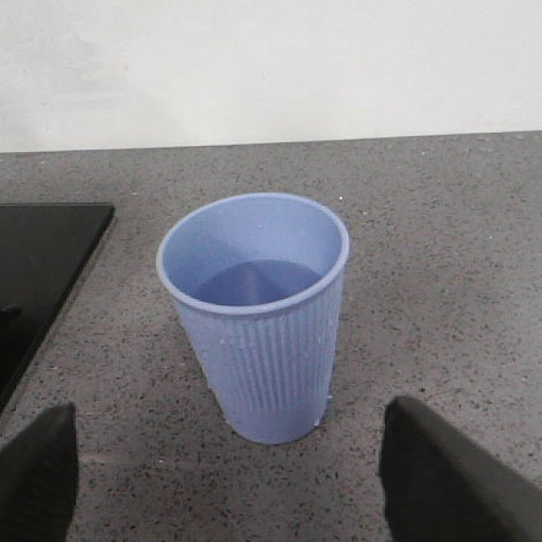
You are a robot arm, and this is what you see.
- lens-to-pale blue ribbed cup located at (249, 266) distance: 30.3 centimetres
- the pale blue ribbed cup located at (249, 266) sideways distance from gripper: 1.0 centimetres to the right
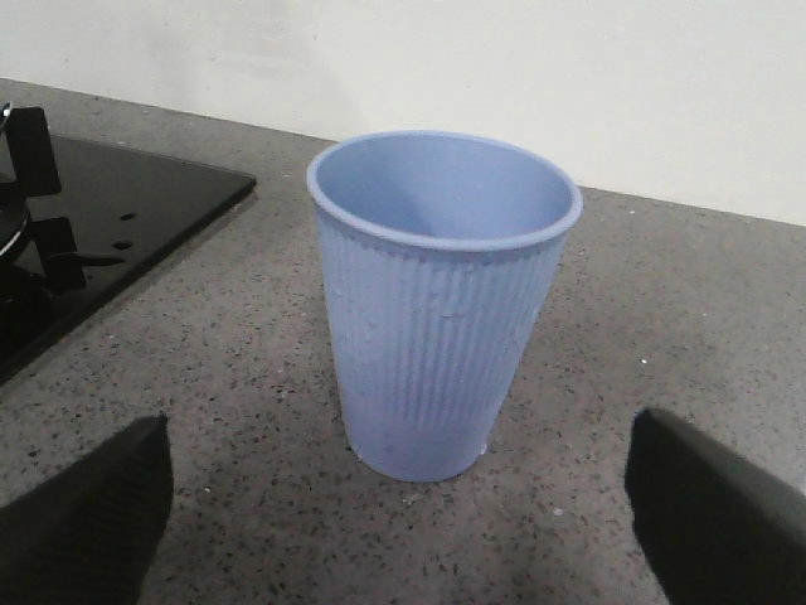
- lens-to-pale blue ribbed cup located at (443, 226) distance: 22.3 centimetres
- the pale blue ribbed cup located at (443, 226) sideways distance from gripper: 1.4 centimetres to the right
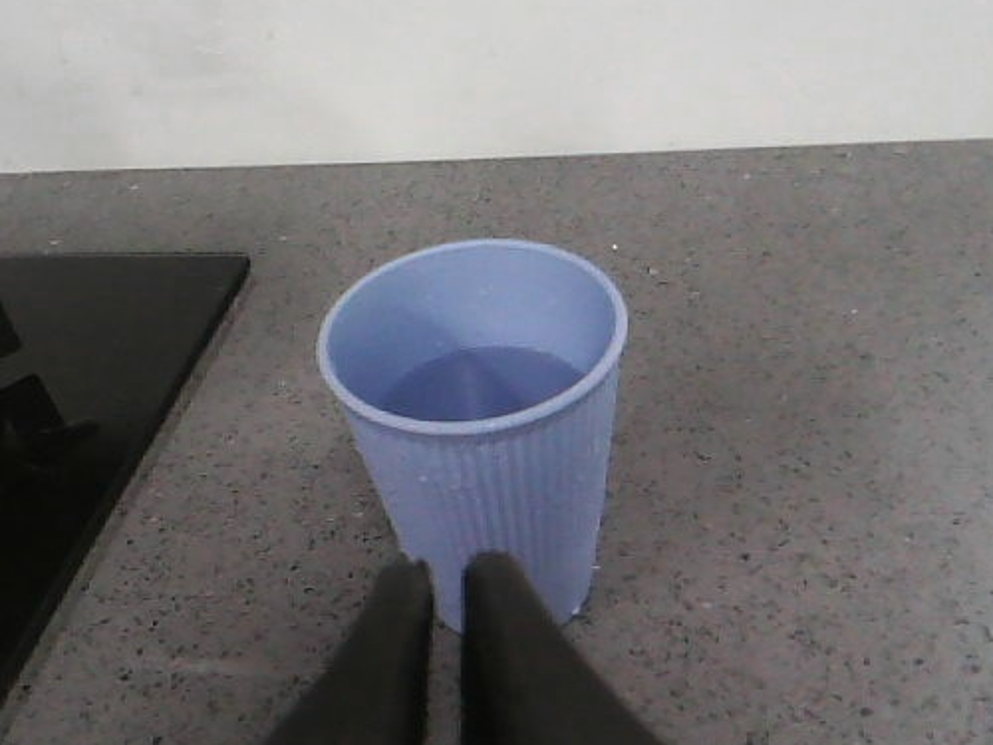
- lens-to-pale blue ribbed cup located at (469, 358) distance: 30.6 centimetres
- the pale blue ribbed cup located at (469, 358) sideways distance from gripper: 0.8 centimetres to the right
